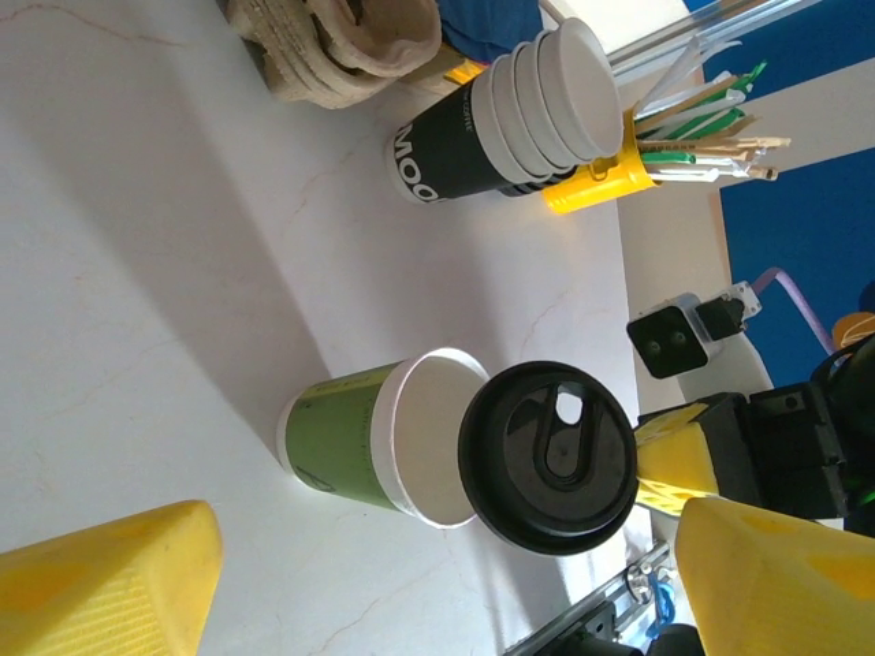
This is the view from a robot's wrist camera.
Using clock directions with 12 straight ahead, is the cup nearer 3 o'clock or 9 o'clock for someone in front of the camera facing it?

9 o'clock

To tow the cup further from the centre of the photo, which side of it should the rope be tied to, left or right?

right

